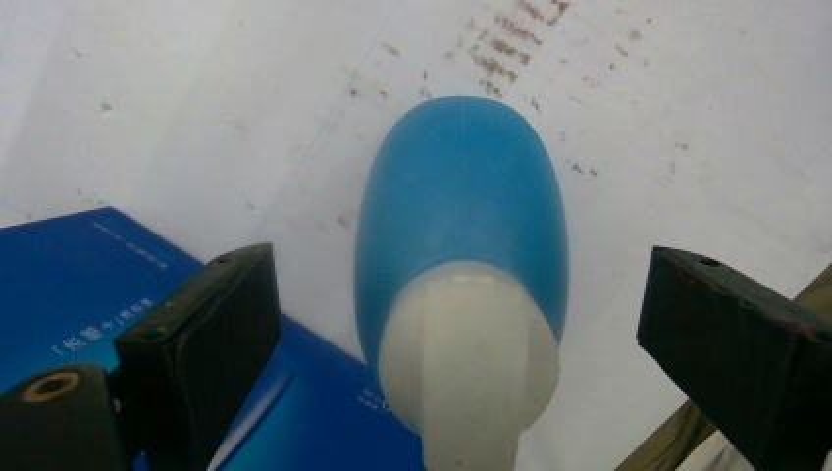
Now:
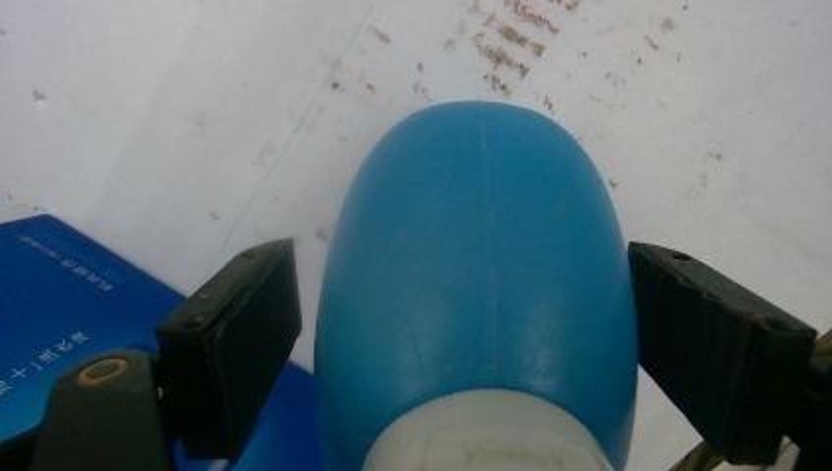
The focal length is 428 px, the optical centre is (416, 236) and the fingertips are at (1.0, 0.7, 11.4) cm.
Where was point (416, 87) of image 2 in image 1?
[422, 92]
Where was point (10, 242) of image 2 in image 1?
[85, 227]
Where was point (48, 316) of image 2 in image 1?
[120, 286]
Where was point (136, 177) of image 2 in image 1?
[185, 173]
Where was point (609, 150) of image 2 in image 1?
[588, 143]
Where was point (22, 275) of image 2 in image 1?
[98, 253]
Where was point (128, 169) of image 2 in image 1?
[178, 167]
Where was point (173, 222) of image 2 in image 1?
[216, 212]
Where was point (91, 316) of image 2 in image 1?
[154, 288]
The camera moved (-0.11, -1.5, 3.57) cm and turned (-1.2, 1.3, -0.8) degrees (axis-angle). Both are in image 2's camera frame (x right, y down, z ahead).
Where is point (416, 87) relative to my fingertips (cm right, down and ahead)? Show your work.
Match in image 1: (422, 92)
Lens distortion: small
Without the rotation = (422, 92) rotated by (1.2, -1.3, 0.8) degrees = (414, 82)
Shift in y = 82 - 87 = -5 px, too small to triangulate
Depth ~ 20.8 cm
Right of the camera = (x - centre x) * depth / focal length = (416 - 416) * 20.8 / 428 = 0.0 cm
Down from the camera = (y - centre y) * depth / focal length = (87 - 236) * 20.8 / 428 = -7.2 cm
From the fingertips = (right, down, depth) - fingertips = (0.0, -7.2, 20.8) - (1.0, 0.7, 11.4) = (-1.0, -7.9, 9.4) cm
Would the fingertips close on that exact spot? no
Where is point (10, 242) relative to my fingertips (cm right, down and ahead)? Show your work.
Match in image 1: (85, 227)
Lens distortion: small
Without the rotation = (85, 227) rotated by (1.2, -1.3, 0.8) degrees = (69, 213)
Shift in x = 69 - 10 = 59 px
Pixels from centre = 69 - 416 = -347 px
Depth = (focal length * move right - pixels from centre * move ahead) / shift = (428 * (-0.11) - (-347) * 3.57) / 59 = (-47.08 - (-1238.79)) / 59 = 1191.71 / 59 = 20.2 cm
Right of the camera ~ -19.4 cm
Down from the camera ~ 0.3 cm
From the fingertips = (right, down, depth) - fingertips = (-19.4, 0.3, 20.2) - (1.0, 0.7, 11.4) = (-20.4, -0.4, 8.8) cm
Would the fingertips close on that exact spot? no
